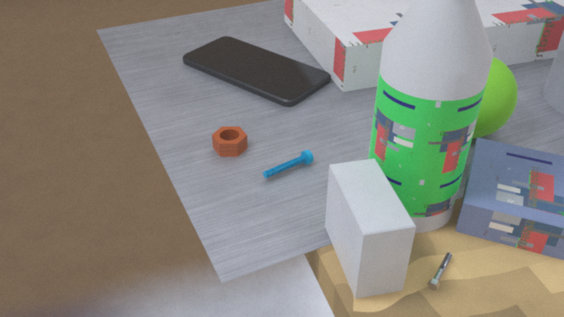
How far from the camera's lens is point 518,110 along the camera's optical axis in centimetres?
51.2

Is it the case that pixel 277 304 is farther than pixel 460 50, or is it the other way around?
pixel 277 304

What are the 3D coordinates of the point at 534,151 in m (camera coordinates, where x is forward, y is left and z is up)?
(0.411, -0.191, 0.005)

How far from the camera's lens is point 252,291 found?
3.853 ft

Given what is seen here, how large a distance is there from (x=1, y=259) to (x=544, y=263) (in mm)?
1216

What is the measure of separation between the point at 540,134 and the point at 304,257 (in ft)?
2.732

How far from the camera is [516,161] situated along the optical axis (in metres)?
0.400

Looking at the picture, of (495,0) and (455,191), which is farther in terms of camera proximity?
(495,0)

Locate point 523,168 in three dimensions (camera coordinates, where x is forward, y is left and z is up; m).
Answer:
(0.394, -0.175, -0.008)

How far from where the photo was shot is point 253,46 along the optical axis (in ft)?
1.967

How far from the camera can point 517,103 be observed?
522mm

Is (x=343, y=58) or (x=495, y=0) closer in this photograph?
(x=343, y=58)

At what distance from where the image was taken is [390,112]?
1.107 feet

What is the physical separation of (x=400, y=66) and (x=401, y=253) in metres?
0.110

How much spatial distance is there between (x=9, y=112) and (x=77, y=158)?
15.19 inches

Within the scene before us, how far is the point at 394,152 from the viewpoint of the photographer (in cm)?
34.9

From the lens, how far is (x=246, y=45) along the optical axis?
0.602 m
